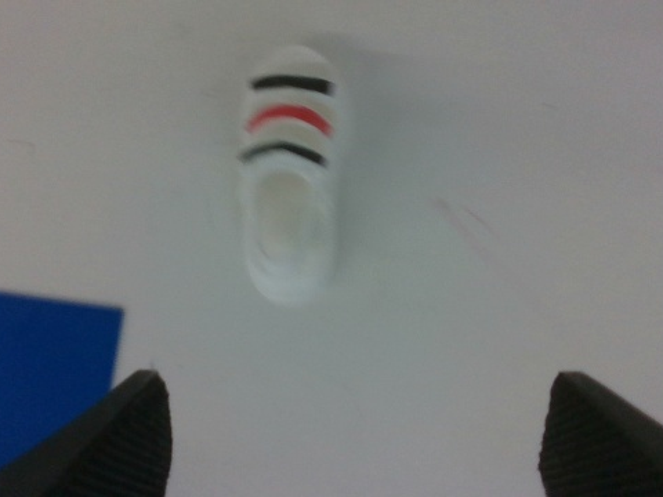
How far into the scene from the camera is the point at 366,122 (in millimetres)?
346

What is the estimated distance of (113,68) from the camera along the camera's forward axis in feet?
1.18

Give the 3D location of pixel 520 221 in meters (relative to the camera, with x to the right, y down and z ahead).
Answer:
(0.100, -0.014, 0.334)

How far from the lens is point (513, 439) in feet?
1.05

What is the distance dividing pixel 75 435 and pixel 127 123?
0.959 feet

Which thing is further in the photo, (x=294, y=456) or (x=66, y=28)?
(x=66, y=28)

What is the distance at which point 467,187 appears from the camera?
33.8cm

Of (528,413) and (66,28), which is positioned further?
(66,28)

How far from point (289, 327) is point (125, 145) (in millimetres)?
138

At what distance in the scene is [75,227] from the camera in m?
0.34

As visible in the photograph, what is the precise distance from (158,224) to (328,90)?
0.388 ft

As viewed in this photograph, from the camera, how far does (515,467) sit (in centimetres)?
31.7

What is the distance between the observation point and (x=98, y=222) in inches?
13.58

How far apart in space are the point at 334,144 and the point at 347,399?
138 mm

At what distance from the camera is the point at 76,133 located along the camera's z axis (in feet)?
1.16

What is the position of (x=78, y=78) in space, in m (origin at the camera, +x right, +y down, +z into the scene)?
(-0.145, -0.098, 0.358)

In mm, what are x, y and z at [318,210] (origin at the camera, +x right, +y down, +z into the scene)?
(-7, -19, 311)

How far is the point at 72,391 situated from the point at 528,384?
0.24 metres

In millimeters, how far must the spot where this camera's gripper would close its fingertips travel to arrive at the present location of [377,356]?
212

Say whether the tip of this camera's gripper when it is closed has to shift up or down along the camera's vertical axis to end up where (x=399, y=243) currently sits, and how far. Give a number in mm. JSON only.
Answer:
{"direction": "up", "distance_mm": 34}

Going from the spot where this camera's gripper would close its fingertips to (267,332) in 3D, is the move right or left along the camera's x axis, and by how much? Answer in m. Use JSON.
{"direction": "left", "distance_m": 0.040}

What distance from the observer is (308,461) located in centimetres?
32.3

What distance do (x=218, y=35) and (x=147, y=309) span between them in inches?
6.33

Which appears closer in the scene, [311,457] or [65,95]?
[311,457]

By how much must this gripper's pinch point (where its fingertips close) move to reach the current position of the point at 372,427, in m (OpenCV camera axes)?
(0.016, 0.061, 0.205)
